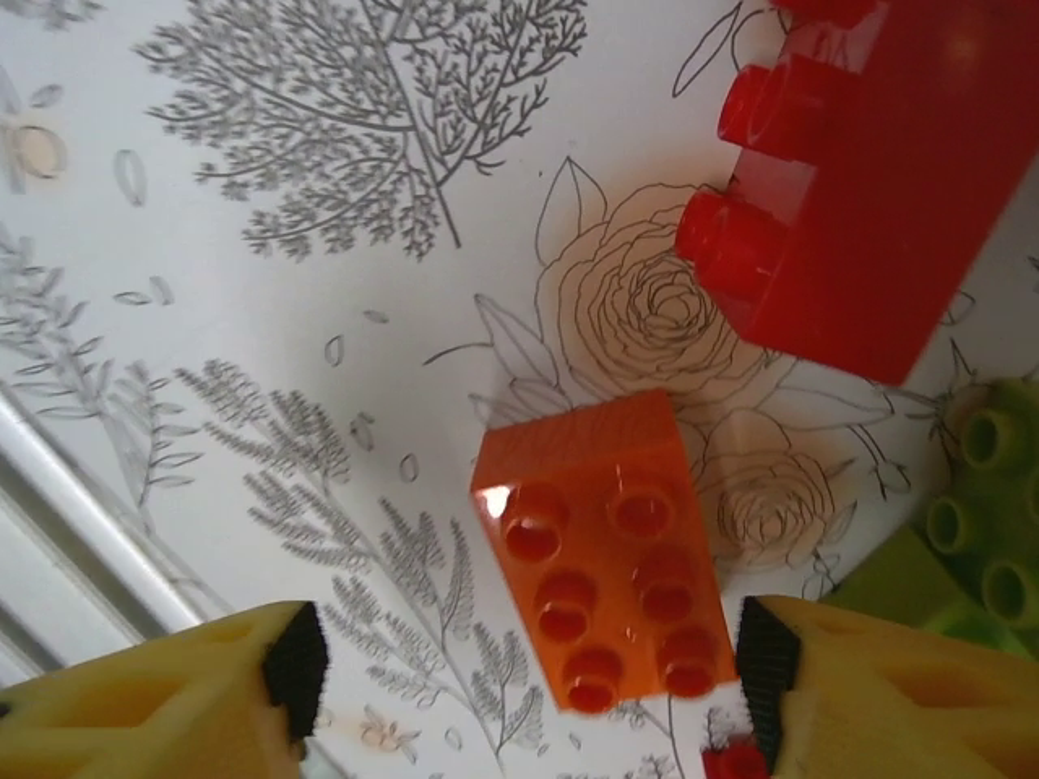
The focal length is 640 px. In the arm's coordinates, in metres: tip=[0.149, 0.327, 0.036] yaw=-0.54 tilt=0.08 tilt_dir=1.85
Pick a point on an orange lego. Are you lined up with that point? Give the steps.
Orange lego: pixel (582, 494)
Spot straight below the gripper: (533, 606)
Offset right in the image ~ 0.006 m
Offset up in the image ~ 0.019 m
Image right, in the arm's axes = (cos(yaw), sin(yaw)) = (cos(-0.54), sin(-0.54)) = (0.858, -0.514)
Image up, in the arm's axes = (-sin(yaw), cos(yaw)) = (0.514, 0.858)
Move = offset right * image right + offset up * image up = 0.006 * (0.858, -0.514) + 0.019 * (0.514, 0.858) = (0.015, 0.013) m
New position = tip + move = (0.149, 0.327) + (0.015, 0.013) = (0.164, 0.340) m
Distance to move = sqrt(0.015**2 + 0.013**2) = 0.01985 m
Lined up (within 0.02 m)? 0.01985 < 0.02, so yes
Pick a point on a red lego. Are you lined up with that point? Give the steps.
Red lego: pixel (888, 130)
Spot straight below the gripper: (533, 606)
Offset right in the image ~ 0.034 m
Offset up in the image ~ 0.067 m
Image right, in the arm's axes = (cos(yaw), sin(yaw)) = (cos(-0.54), sin(-0.54)) = (0.858, -0.514)
Image up, in the arm's axes = (-sin(yaw), cos(yaw)) = (0.514, 0.858)
Move = offset right * image right + offset up * image up = 0.034 * (0.858, -0.514) + 0.067 * (0.514, 0.858) = (0.064, 0.040) m
New position = tip + move = (0.149, 0.327) + (0.064, 0.040) = (0.213, 0.367) m
Distance to move = sqrt(0.064**2 + 0.040**2) = 0.075 m
Lined up (within 0.02 m)? 0.075 >= 0.02, so no
